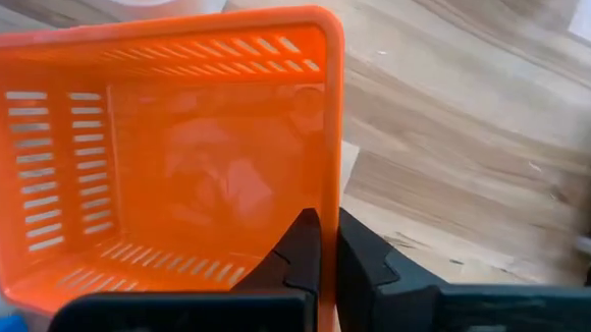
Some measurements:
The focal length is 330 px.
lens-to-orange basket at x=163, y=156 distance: 0.185 m
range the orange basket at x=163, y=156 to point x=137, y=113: 0.028 m
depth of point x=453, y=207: 0.231 m
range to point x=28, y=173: 0.148 m
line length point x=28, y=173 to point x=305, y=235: 0.141 m
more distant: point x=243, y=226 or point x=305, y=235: Point x=243, y=226
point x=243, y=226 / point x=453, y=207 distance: 0.148 m
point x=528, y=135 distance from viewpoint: 0.236 m
